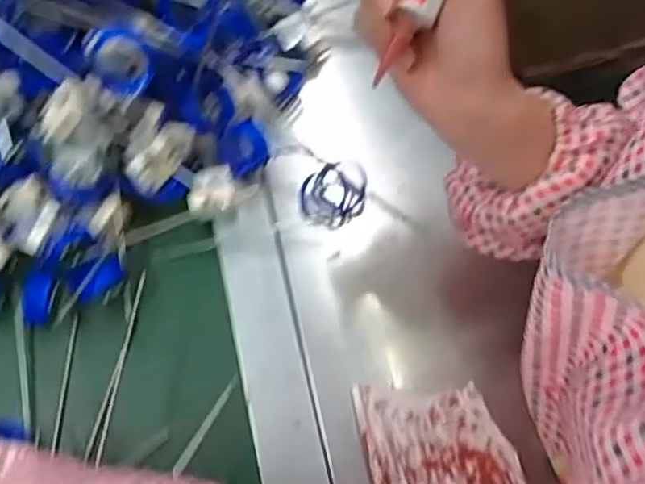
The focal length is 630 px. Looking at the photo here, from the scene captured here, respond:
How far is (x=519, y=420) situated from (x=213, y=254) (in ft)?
0.90

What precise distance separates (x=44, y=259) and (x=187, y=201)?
0.384 feet

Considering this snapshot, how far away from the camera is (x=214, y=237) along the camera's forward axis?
0.52m

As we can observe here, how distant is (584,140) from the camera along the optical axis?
0.36 meters

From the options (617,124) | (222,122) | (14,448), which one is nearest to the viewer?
(14,448)

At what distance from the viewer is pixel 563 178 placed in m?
0.36

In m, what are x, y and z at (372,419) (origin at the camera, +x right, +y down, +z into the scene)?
(0.036, 0.129, 0.459)

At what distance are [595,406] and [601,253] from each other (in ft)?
0.22

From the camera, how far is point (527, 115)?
0.35 metres

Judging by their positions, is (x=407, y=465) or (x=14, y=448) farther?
(x=407, y=465)

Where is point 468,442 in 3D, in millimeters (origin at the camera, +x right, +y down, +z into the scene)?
(103, 142, 448)

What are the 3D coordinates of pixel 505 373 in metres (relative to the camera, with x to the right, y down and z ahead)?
(0.145, 0.105, 0.504)

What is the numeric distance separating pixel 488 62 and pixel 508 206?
0.310ft

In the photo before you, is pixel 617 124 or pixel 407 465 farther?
pixel 407 465

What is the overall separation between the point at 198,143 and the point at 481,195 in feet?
0.82

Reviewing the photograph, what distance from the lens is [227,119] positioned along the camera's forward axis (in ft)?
1.73

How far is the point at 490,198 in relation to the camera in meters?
0.39

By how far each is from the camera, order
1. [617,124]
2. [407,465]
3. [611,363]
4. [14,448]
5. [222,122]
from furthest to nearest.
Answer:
[222,122] > [407,465] > [617,124] > [14,448] > [611,363]

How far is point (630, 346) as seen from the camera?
26.0 centimetres

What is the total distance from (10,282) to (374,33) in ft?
1.12

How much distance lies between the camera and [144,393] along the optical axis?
19.06 inches

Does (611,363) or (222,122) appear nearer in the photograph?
(611,363)

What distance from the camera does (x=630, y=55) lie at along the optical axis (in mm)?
1336
